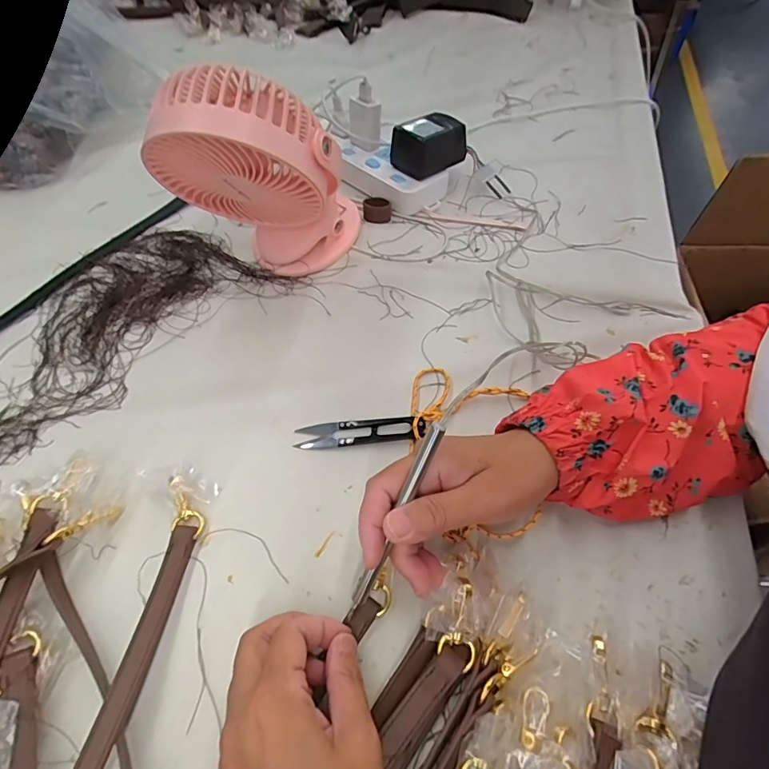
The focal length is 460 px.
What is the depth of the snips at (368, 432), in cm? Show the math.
Endpoints: (296, 443), (425, 430)
Physical size ~ 10.2 cm
Size in the image = sqrt((425 - 296)**2 + (443 - 430)**2) = 130 px
Distance = focal length * physical size / size in the image = 460 * 10.2 / 130 = 36.1 cm
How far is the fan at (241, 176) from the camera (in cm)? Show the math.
Endpoints: (160, 87), (355, 242)
Physical size ~ 21.5 cm
Size in the image = sqrt((355 - 160)**2 + (242 - 87)**2) = 249 px
Distance = focal length * physical size / size in the image = 460 * 21.5 / 249 = 39.7 cm
